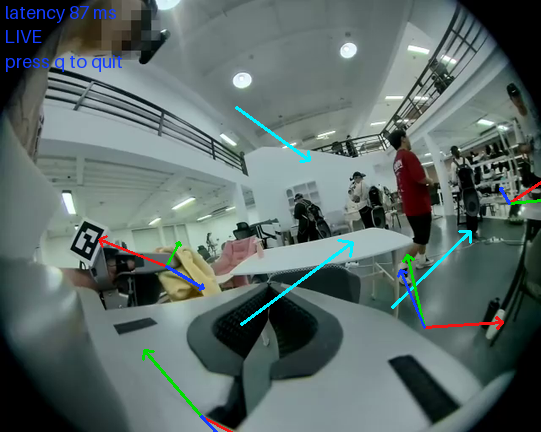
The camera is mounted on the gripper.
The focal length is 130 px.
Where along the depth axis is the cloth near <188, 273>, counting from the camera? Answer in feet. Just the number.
0.7
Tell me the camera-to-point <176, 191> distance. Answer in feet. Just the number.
10.8
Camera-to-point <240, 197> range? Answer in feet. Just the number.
12.0
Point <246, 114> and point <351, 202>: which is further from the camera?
point <246, 114>
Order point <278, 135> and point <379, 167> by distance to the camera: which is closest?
point <379, 167>
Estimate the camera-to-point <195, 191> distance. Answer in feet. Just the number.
12.6
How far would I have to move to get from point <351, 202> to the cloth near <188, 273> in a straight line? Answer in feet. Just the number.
13.6
